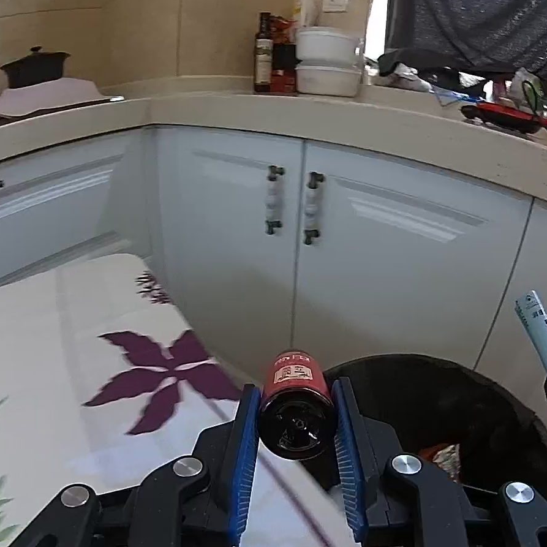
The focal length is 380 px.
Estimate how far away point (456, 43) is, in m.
0.776
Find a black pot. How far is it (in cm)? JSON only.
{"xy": [37, 68], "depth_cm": 61.4}
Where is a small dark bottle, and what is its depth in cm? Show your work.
Pixel: (298, 419)
Edges: (261, 405), (334, 405)
Size in pixels = 334 - 261 = 73 px
Actual size ~ 2.1 cm
Depth = focal length * actual size / size in pixels = 380 * 2.1 / 73 = 10.9 cm
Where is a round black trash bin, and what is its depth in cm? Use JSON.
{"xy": [438, 403], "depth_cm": 40.2}
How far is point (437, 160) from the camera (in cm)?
41.0
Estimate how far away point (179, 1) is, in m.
0.664
